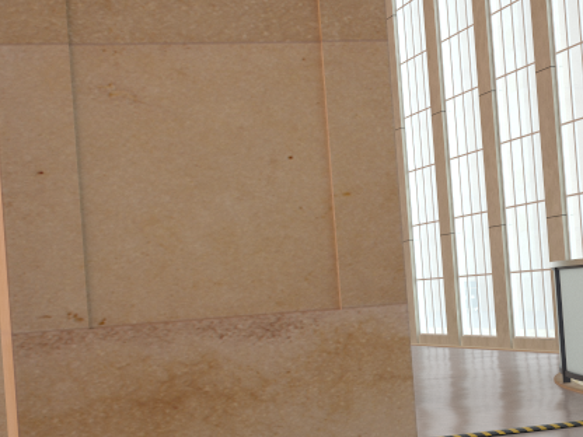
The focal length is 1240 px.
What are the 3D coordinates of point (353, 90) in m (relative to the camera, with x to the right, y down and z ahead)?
(0.49, -0.99, 9.68)

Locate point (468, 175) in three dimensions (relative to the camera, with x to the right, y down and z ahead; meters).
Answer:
(4.88, -1.17, 34.13)

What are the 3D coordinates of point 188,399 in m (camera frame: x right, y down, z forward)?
(-0.76, 1.34, 9.14)

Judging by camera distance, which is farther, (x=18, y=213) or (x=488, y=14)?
(x=488, y=14)

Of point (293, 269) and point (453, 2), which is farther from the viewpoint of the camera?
point (453, 2)

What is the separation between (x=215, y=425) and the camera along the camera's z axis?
917 cm

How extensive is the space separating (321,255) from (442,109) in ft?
86.7

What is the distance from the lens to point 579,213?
28.4 meters

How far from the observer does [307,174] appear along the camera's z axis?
9555 mm

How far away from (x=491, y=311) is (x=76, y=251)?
2530 centimetres

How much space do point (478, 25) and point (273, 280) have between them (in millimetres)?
24566

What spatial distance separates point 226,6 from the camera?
31.1 ft

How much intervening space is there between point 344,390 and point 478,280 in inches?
980

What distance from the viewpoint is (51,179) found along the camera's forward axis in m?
8.99

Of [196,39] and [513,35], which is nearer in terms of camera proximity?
[196,39]

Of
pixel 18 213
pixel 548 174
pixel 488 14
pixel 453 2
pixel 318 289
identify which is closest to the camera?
pixel 18 213

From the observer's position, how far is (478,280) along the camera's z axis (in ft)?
111

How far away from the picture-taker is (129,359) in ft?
29.7

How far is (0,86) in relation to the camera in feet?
29.3

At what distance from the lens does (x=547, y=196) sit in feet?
97.0

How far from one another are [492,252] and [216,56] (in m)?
24.0

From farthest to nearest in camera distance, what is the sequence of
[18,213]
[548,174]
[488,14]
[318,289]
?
[488,14] > [548,174] > [318,289] > [18,213]

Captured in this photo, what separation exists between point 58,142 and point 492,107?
958 inches
